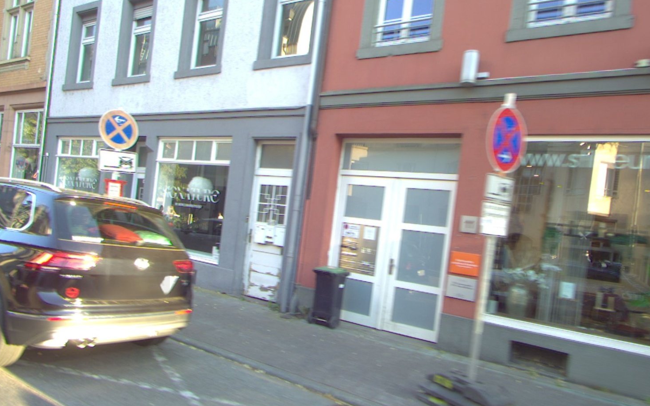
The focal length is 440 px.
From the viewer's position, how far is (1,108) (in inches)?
575

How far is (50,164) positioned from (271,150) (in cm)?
768

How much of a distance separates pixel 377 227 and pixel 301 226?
1.35 metres

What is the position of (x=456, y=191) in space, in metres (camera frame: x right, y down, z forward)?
(2.03, -0.17, 6.70)

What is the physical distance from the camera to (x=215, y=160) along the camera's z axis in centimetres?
929

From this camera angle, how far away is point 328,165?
755 cm

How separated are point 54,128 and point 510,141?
12.7 metres

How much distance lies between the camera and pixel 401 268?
7.00 metres

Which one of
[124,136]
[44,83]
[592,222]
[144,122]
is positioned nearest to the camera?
[592,222]

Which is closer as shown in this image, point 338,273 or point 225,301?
point 338,273

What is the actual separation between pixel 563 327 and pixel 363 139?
416 cm

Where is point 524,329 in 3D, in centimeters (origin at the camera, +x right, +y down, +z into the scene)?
(267, 162, 567)

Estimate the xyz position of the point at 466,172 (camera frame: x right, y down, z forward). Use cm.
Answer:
(205, -42, 631)

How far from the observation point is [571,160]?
649 cm

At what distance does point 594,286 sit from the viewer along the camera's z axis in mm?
9146

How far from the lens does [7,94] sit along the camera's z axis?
14.3 metres

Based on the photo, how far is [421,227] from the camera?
6912mm

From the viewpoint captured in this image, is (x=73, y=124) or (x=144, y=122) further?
(x=73, y=124)

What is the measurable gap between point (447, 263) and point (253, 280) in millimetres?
3806

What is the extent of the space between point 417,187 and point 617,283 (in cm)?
537

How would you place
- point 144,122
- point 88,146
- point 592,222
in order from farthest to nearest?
point 88,146, point 144,122, point 592,222

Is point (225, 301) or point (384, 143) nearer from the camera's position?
point (384, 143)

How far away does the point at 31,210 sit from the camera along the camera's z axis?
3.96m
